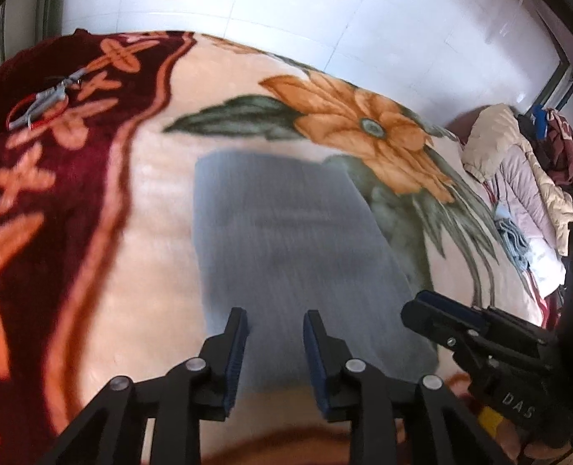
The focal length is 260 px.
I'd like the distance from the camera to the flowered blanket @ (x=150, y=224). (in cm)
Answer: 18.4 centimetres.
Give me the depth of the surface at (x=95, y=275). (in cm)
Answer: 14.1 centimetres.
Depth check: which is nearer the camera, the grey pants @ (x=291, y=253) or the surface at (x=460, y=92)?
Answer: The grey pants @ (x=291, y=253).
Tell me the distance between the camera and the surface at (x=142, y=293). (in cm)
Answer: 14.9 centimetres.
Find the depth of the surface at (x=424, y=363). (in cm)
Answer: 15.9 centimetres.
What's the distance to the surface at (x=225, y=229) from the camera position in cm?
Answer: 16.7 centimetres.
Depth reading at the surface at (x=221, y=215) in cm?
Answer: 17.3 centimetres.
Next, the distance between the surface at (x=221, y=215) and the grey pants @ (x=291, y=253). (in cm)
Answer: 5.5 centimetres.
